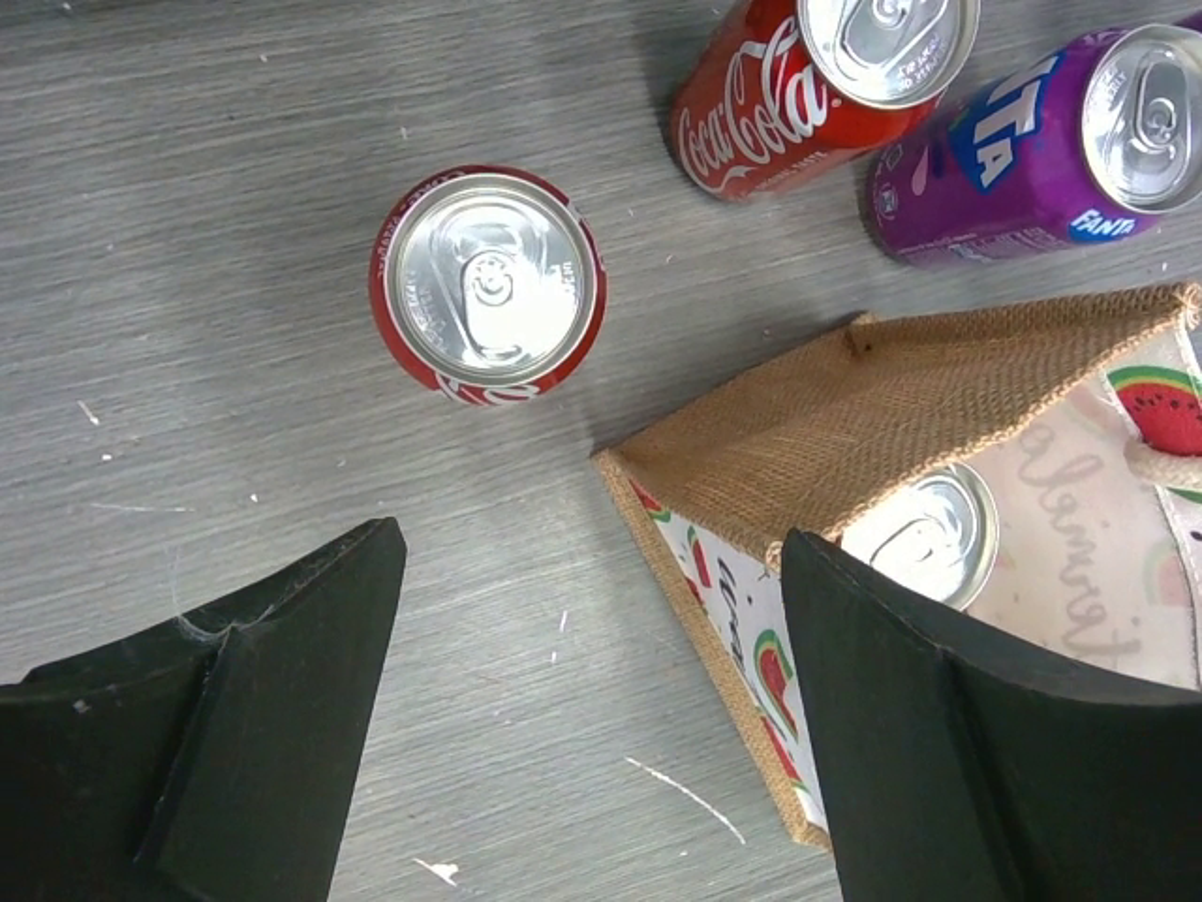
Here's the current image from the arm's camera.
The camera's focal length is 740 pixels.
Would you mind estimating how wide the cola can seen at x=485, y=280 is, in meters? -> roughly 0.060 meters
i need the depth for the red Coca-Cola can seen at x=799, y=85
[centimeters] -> 20.3 centimeters.
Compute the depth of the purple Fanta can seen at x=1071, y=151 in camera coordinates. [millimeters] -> Maybe 217 millimeters.
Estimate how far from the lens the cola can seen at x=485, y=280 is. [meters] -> Roughly 0.187 meters from the viewpoint.
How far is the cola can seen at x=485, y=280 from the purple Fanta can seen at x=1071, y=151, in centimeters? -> Straight line: 17.9 centimeters.
